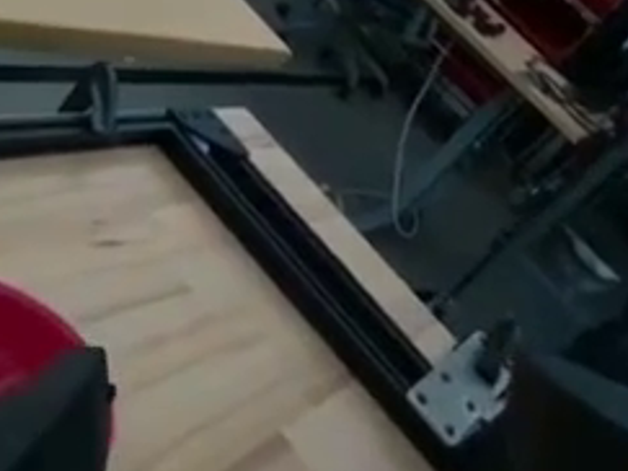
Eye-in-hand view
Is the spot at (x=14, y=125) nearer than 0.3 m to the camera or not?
no
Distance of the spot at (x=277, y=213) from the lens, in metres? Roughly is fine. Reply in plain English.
The camera is separated from the spot at (x=277, y=213) by 0.69 m.
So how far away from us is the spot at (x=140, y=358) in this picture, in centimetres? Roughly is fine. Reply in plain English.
The camera sees the spot at (x=140, y=358) at a depth of 49 cm.
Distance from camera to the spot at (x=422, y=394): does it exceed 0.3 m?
yes
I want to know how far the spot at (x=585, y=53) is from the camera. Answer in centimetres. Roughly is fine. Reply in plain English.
In this image, the depth of the spot at (x=585, y=53) is roughly 293 cm.
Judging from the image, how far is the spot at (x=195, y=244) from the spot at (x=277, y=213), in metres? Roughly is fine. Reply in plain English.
Going straight from the spot at (x=195, y=244) to the spot at (x=277, y=213) covers 0.10 m.
